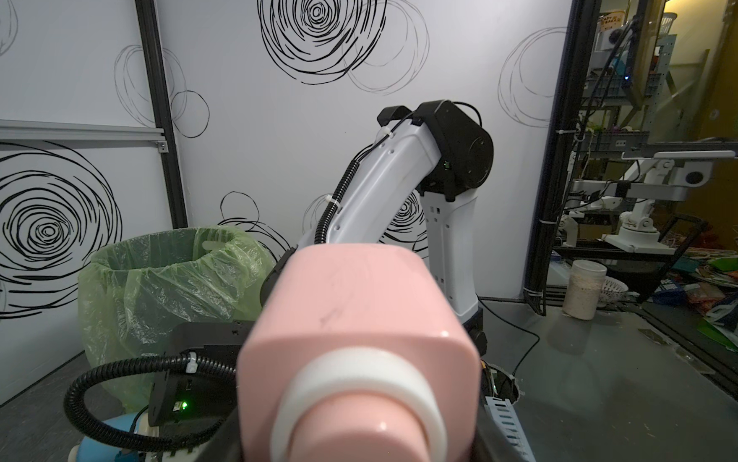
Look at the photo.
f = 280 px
Kindly provide the distance between the surface at (x=572, y=76) and the surface at (x=186, y=234). Use m. -> 0.857 m.
How far off is the surface at (x=408, y=393) from whoever took this picture? Use m. -> 0.060 m.
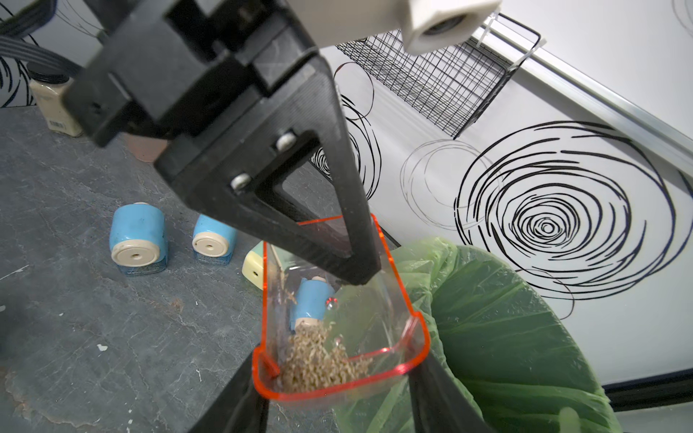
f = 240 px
Kindly provide the distance between the surface at (x=563, y=236) and the surface at (x=261, y=206). Use m. -> 0.566 m.
How far off is the surface at (x=601, y=236) from whoever took this picture? Use m. -> 0.413 m.
